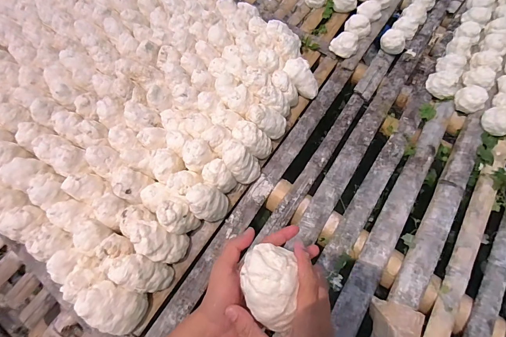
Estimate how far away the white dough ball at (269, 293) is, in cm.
34.7
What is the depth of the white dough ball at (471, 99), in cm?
82.2
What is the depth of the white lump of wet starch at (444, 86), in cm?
83.7
